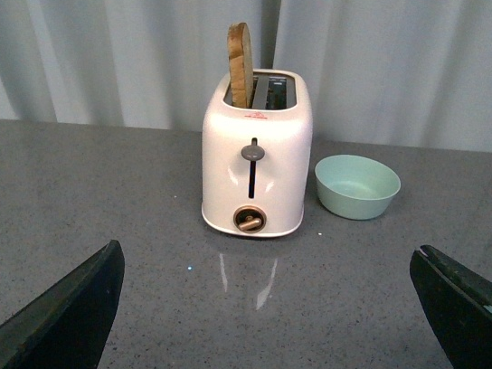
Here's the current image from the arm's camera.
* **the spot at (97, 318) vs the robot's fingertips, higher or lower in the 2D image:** Lower.
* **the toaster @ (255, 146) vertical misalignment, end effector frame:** Down by 84mm.
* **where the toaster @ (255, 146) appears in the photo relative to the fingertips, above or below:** Above.
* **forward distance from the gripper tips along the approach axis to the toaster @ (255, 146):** 255mm.
